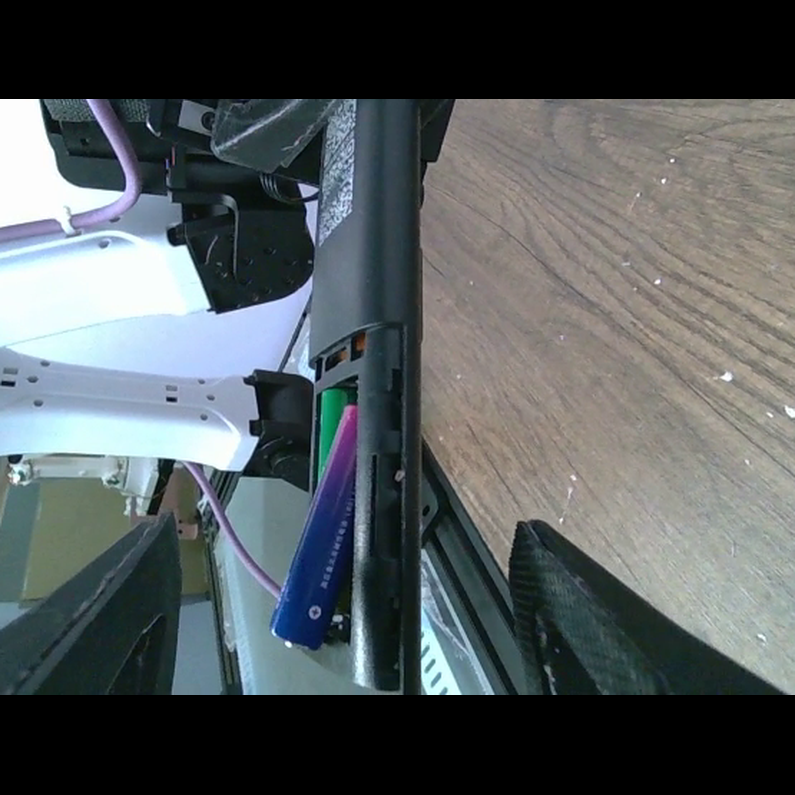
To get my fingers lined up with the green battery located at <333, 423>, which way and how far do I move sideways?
left: 0.007 m
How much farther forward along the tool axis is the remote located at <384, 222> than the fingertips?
approximately 0.037 m
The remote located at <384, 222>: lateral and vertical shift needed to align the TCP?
right: 0.003 m / up: 0.048 m
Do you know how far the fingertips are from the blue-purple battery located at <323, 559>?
approximately 0.008 m
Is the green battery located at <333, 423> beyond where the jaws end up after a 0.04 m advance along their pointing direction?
no
